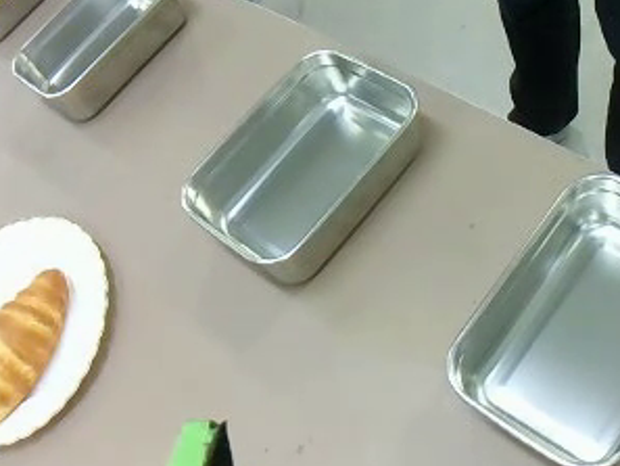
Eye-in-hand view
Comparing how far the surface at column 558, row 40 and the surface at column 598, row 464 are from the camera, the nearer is the surface at column 598, row 464.
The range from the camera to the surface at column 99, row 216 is 69.8 cm.
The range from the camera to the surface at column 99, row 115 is 76.9 cm.
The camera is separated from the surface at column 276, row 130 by 63.8 cm.
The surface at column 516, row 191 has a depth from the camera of 56.0 cm.
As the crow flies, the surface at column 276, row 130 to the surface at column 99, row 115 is 23.8 cm.
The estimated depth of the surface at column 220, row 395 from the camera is 56.1 cm.
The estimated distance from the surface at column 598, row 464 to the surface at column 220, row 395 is 28.3 cm.
